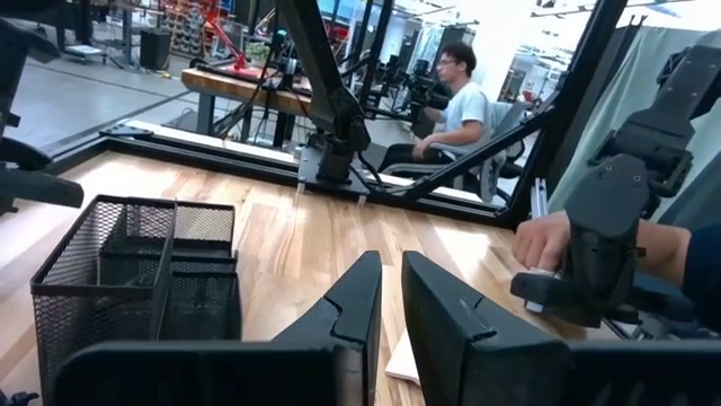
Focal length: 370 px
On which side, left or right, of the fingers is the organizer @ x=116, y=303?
left

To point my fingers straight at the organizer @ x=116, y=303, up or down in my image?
down

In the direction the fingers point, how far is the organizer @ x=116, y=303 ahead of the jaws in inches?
approx. 2.9 inches

